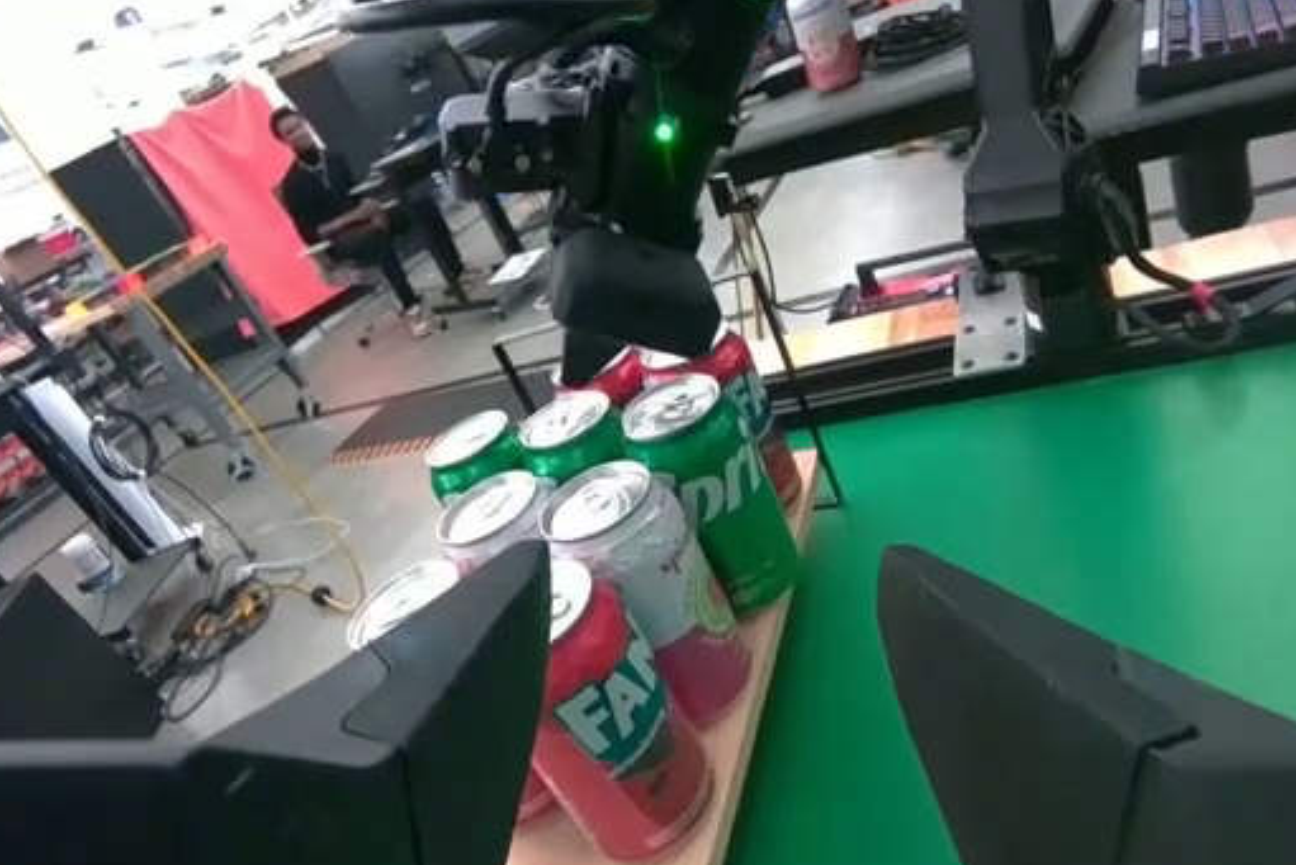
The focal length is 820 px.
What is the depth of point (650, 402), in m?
0.418
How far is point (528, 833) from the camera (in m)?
0.373
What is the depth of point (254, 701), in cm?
229.0
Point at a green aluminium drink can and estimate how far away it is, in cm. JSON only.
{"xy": [688, 437], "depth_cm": 39.2}
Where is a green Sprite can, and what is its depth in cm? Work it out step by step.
Pixel: (574, 429)
Edge pixels: (522, 457), (615, 415)
Apparent size = √((615 − 522)² + (457 − 415)²) = 102 px
True size ≈ 5.4 cm
Distance = focal length × true size / apparent size = 820 × 5.4 / 102 = 43.4 cm
